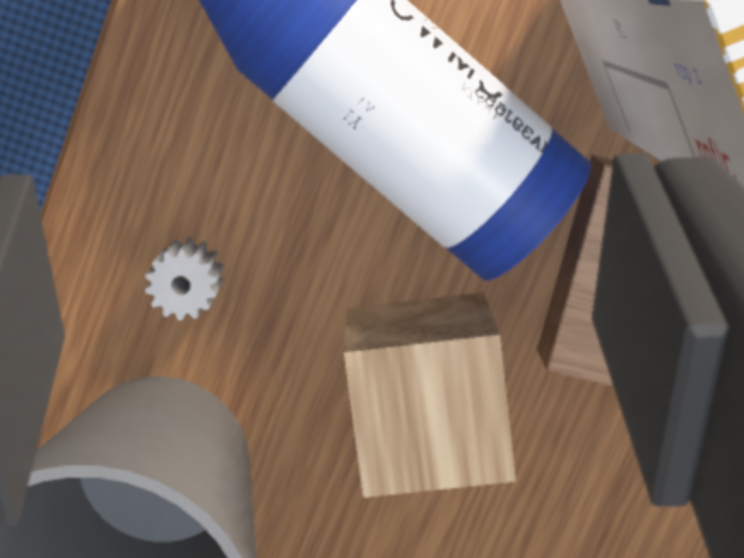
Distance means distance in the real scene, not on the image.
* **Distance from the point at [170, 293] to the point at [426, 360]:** 3 inches
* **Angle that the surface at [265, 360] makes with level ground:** 0°
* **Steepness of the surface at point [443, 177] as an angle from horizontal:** 15°
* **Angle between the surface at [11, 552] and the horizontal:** 82°
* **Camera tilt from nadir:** 15°
